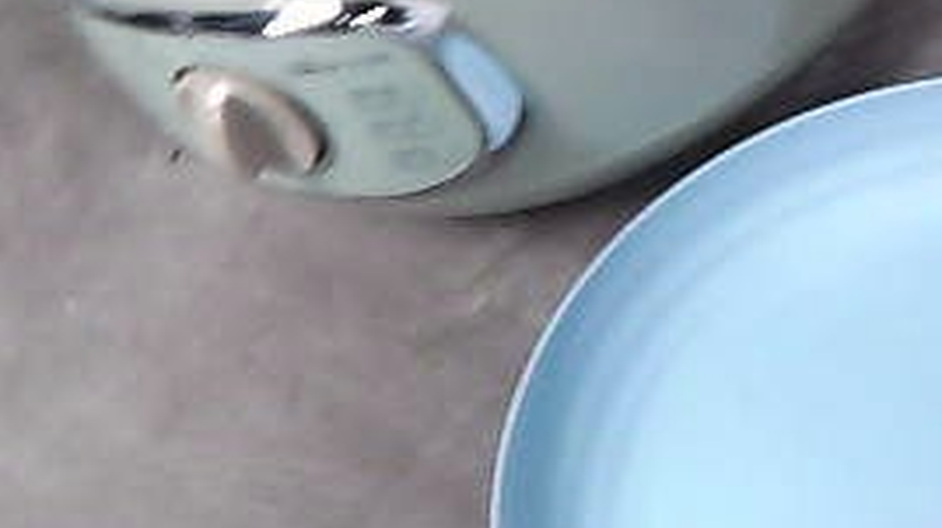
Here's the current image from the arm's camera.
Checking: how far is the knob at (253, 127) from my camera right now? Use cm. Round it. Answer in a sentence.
In this image, the depth of the knob at (253, 127) is roughly 38 cm.
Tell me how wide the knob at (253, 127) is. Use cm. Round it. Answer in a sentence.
The real width of the knob at (253, 127) is roughly 4 cm.
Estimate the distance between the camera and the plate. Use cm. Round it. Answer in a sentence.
The camera is separated from the plate by 34 cm.
